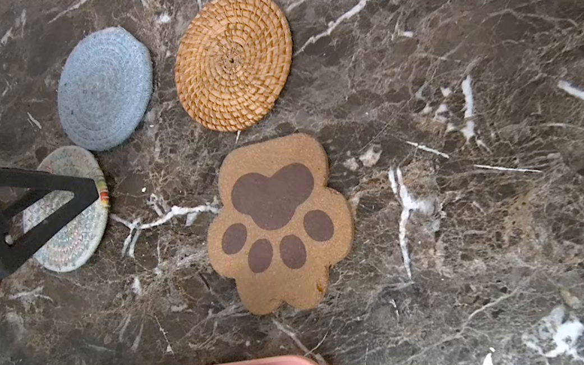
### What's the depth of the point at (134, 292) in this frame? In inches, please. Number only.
13

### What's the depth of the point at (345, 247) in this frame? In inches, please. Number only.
10

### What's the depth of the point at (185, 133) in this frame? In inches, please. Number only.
13

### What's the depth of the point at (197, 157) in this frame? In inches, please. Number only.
13

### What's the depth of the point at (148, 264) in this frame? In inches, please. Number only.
13

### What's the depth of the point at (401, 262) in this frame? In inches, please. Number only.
10

